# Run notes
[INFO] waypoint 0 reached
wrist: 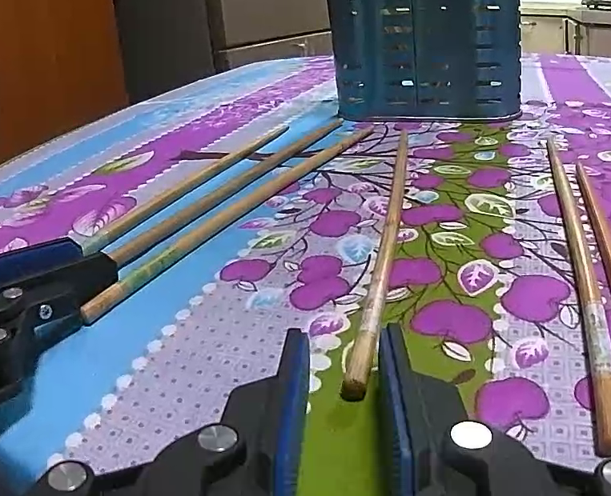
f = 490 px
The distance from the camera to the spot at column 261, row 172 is 28.0 cm.
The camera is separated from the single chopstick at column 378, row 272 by 16.3 cm.
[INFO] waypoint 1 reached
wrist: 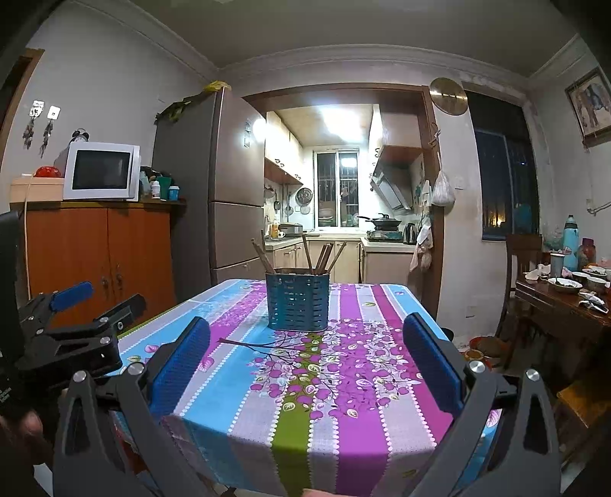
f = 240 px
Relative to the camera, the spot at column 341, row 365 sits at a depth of 38.7 cm.
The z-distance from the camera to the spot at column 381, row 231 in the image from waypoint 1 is 243.7 cm.
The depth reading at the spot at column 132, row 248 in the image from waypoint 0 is 20.8 cm.
